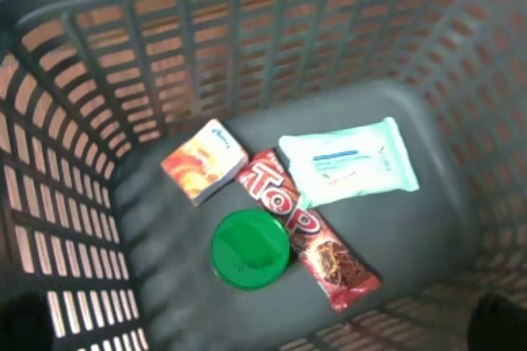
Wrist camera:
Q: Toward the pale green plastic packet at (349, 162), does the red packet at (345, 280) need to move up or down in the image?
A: up
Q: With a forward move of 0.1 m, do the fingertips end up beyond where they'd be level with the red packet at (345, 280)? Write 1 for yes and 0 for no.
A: 0
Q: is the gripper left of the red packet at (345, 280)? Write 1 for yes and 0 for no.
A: 1
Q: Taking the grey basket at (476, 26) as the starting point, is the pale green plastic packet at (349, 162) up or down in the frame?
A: down
